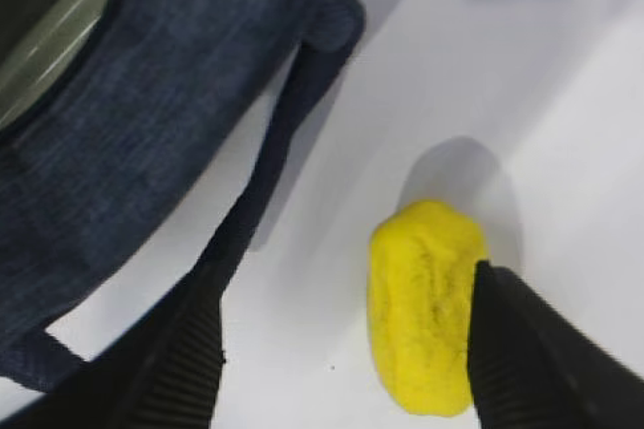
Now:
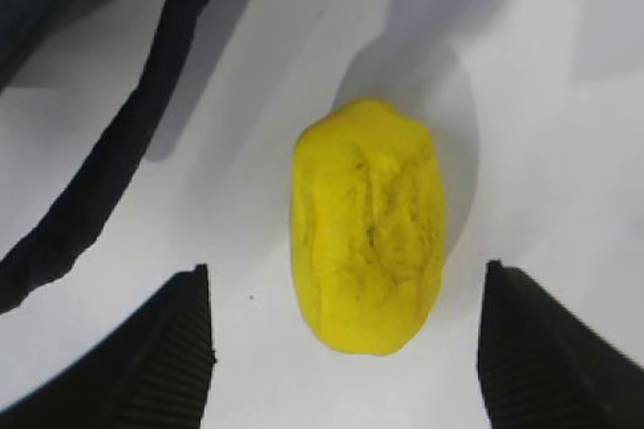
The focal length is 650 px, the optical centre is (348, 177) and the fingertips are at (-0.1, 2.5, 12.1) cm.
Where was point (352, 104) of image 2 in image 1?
[415, 204]
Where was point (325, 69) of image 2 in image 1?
[394, 176]
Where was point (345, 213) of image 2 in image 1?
[414, 294]
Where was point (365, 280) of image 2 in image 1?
[432, 351]
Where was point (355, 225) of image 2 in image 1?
[422, 304]
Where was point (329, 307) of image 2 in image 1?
[403, 374]
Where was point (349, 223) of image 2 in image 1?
[417, 303]
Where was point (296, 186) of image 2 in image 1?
[372, 273]
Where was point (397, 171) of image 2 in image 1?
[455, 260]
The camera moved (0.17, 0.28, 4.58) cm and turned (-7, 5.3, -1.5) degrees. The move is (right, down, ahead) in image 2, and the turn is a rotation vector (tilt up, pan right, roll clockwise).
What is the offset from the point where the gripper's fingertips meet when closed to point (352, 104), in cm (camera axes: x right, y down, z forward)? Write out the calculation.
In image 1: (415, 204)
Lens distortion: small
With the camera's turn undone = (415, 204) rotated by (7, -5.3, 1.5) degrees = (355, 125)
Shift in y = 125 - 104 = 21 px
Pixels from centre = 125 - 177 = -52 px
Depth = (focal length · move down - pixels from centre · move ahead) / shift = (650 · 0.28 - (-52) · 4.58) / 21 = (182 - (-238.16)) / 21 = 420.16 / 21 = 20.0 cm
Right of the camera = (x - centre x) · depth / focal length = (352 - 348) · 20.0 / 650 = 0.1 cm
Down from the camera = (y - centre y) · depth / focal length = (104 - 177) · 20.0 / 650 = -2.2 cm
Offset = (right, down, depth) - fingertips = (0.1, -2.2, 20.0) - (-0.1, 2.5, 12.1) = (0.2, -4.7, 7.9) cm
Would the fingertips close on that exact spot? no
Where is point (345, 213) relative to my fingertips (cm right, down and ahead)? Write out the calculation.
In image 1: (414, 294)
Lens distortion: small
With the camera's turn undone = (414, 294) rotated by (7, -5.3, 1.5) degrees = (351, 214)
Shift in x = 351 - 345 = 6 px, too small to triangulate
Depth ≈ 17.2 cm
Right of the camera = (x - centre x) · depth / focal length = (345 - 348) · 17.2 / 650 = -0.1 cm
Down from the camera = (y - centre y) · depth / focal length = (213 - 177) · 17.2 / 650 = 1.0 cm
Offset = (right, down, depth) - fingertips = (-0.1, 1.0, 17.2) - (-0.1, 2.5, 12.1) = (0.0, -1.5, 5.1) cm
Would the fingertips close on that exact spot? no
